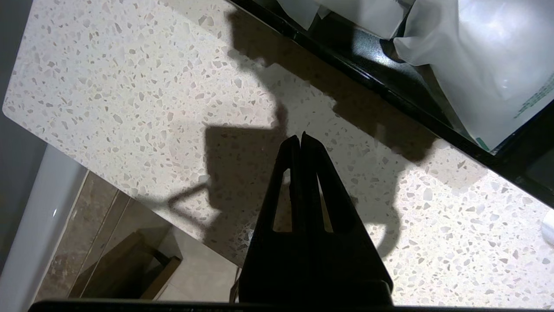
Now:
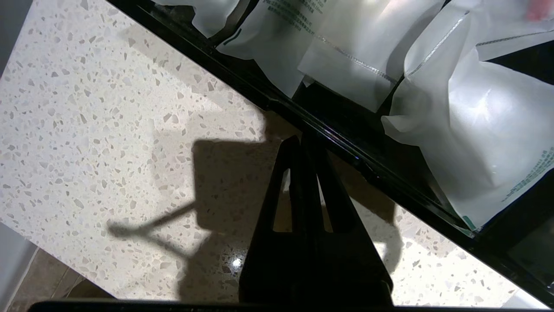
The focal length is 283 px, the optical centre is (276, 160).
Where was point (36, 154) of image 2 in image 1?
[74, 70]
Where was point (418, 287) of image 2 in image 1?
[462, 192]
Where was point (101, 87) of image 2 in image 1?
out of view
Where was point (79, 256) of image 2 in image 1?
[120, 173]
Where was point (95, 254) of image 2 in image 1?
[136, 170]
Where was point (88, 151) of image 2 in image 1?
[124, 63]
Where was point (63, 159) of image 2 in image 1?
[100, 73]
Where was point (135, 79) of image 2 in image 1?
out of view
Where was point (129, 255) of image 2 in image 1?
[168, 169]
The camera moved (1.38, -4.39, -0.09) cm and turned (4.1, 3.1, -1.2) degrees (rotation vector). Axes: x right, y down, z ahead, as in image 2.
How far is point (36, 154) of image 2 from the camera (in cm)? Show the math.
Same point in image 1: (74, 70)
Lens distortion: small
With the camera's turn undone = (74, 70) rotated by (-4.1, -3.1, 1.2) degrees = (56, 84)
Parallax in y = 84 - 154 = -70 px
Pixels from centre = 84 - 160 = -76 px
Depth = (focal length * move down - pixels from centre * move ahead) / parallax = (283 * (-4.39) - (-76) * (-0.09)) / (-70) = (-1242.37 - 6.84) / (-70) = -1249.21 / (-70) = 17.8 cm
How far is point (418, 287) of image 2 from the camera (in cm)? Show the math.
Same point in image 1: (462, 192)
Lens distortion: small
With the camera's turn undone = (462, 192) rotated by (-4.1, -3.1, 1.2) degrees = (442, 215)
Parallax in y = 215 - 287 = -72 px
Pixels from centre = 215 - 160 = 55 px
Depth = (focal length * move down - pixels from centre * move ahead) / parallax = (283 * (-4.39) - 55 * (-0.09)) / (-72) = (-1242.37 - (-4.95)) / (-72) = -1237.42 / (-72) = 17.2 cm
